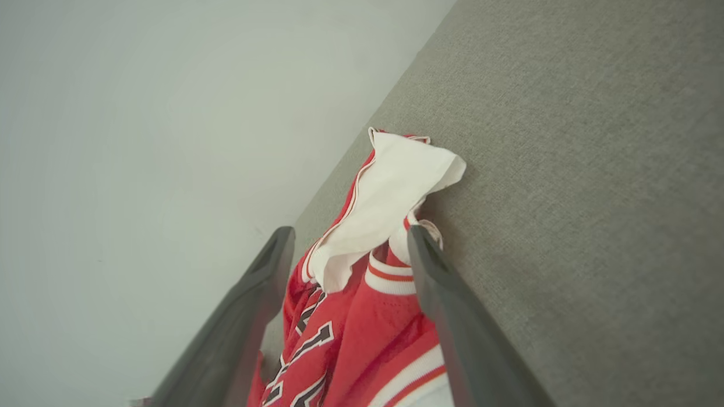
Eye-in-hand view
is the camera less than 90 centimetres away from the spot at x=329, y=152
Yes.

is the camera less than 10 centimetres away from the spot at x=487, y=88
No.

is the camera less than 90 centimetres away from the spot at x=207, y=141
Yes.

